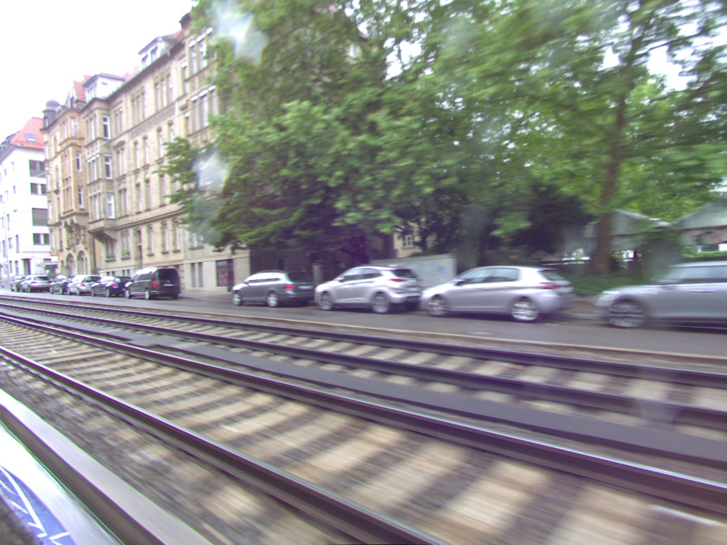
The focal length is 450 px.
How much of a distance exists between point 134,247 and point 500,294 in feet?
120

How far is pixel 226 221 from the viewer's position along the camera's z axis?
20813 millimetres

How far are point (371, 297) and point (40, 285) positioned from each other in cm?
4452

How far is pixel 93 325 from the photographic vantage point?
40.5ft

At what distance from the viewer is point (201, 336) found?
9.79m

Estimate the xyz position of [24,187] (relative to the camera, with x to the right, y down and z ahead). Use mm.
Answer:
(-48192, -11775, 66676)

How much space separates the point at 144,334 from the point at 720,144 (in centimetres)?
1387

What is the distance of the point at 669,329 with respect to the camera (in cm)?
903

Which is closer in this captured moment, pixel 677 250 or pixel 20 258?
pixel 677 250

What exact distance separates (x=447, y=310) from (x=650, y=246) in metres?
9.90

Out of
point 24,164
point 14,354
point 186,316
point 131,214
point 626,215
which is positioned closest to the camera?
point 14,354

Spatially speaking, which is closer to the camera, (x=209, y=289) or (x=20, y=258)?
(x=209, y=289)

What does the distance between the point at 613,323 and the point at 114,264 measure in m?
43.6

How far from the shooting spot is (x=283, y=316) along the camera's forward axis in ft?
44.3

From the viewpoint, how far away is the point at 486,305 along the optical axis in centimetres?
1195

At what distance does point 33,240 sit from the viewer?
2647 inches

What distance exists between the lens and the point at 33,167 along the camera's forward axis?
72.2 m

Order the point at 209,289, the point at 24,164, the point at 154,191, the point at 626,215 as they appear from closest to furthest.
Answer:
the point at 626,215
the point at 209,289
the point at 154,191
the point at 24,164

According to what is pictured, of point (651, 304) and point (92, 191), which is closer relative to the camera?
point (651, 304)

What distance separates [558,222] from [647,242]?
4607mm

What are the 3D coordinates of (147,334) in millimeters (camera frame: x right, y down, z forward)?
(-4653, 1310, 9997)

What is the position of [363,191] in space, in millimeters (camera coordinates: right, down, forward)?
(16, -3209, 18455)

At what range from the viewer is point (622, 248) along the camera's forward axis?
1989 centimetres
